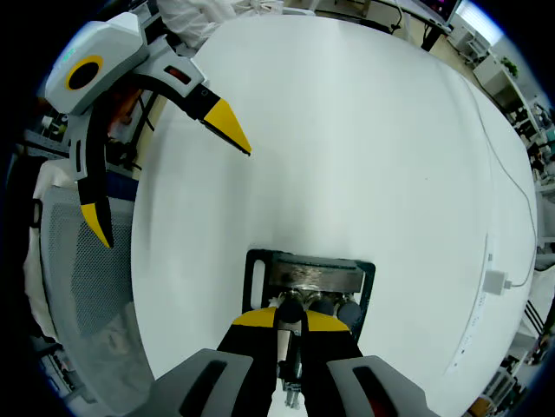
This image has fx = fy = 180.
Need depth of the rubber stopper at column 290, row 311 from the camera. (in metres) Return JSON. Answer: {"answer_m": 0.116}
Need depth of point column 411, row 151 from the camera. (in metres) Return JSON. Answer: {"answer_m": 0.187}
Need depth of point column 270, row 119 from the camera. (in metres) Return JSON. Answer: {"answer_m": 0.193}
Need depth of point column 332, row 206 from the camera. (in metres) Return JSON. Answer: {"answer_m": 0.186}
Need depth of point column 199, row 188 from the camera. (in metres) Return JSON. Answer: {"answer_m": 0.192}
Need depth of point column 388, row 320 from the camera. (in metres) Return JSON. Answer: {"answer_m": 0.178}
